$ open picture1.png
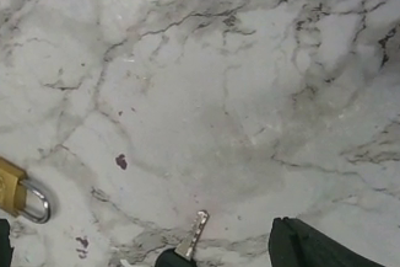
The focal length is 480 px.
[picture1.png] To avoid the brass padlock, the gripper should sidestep right.
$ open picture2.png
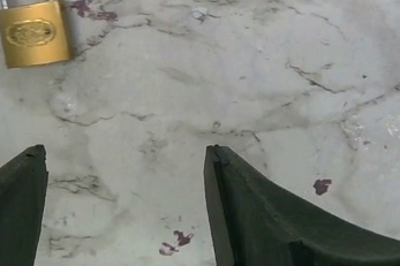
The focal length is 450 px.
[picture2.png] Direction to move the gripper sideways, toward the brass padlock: left.
